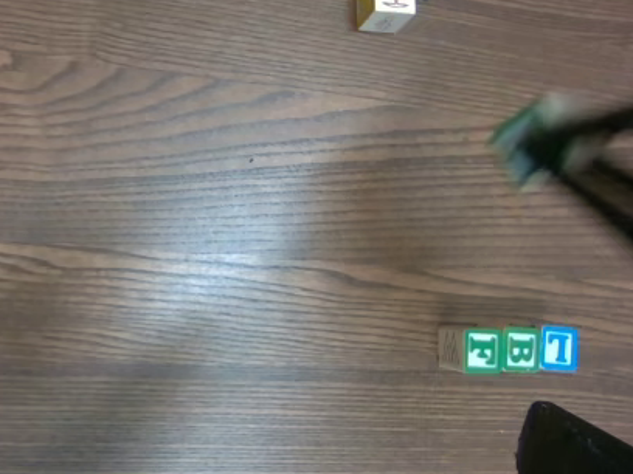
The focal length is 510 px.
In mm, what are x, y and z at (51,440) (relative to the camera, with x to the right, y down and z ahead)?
(-160, 124, 283)

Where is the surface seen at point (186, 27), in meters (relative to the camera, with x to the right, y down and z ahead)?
(-0.088, -0.143, 0.336)

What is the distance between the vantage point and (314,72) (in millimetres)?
365

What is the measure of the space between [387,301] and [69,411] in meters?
0.22

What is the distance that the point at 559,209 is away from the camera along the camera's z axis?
0.43 metres

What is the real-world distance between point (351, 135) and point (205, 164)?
10.8 cm

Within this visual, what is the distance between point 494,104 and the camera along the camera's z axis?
0.41 m

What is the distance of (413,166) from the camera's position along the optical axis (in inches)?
15.16

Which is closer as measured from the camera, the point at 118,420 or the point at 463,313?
the point at 118,420

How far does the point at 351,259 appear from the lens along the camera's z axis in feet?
1.19

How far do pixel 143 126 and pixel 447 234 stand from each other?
23.1cm

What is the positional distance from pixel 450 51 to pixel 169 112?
0.726 feet

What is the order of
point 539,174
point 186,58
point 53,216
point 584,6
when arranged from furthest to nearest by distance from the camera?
point 584,6 > point 186,58 > point 53,216 > point 539,174

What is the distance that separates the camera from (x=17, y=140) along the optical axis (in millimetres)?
292

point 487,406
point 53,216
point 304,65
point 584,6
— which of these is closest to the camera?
point 53,216

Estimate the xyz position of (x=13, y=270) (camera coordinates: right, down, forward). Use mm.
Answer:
(-184, 20, 284)

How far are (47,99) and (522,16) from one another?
0.37 metres

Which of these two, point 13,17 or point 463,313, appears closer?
point 13,17

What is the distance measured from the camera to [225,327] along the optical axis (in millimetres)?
326

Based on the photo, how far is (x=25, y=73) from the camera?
297mm

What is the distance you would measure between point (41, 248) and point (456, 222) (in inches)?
11.47

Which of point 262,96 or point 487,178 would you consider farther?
point 487,178

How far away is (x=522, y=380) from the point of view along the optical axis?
0.40 m
